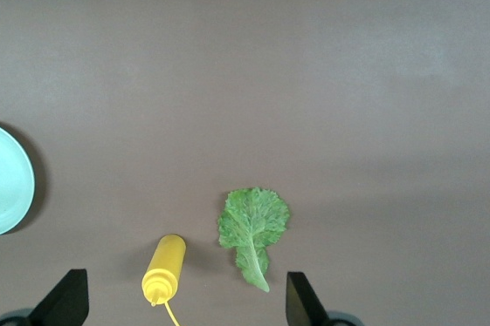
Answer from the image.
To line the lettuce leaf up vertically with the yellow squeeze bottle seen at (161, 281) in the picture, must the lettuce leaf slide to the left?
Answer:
Yes
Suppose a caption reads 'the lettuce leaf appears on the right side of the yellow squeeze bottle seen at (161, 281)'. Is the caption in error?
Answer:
No
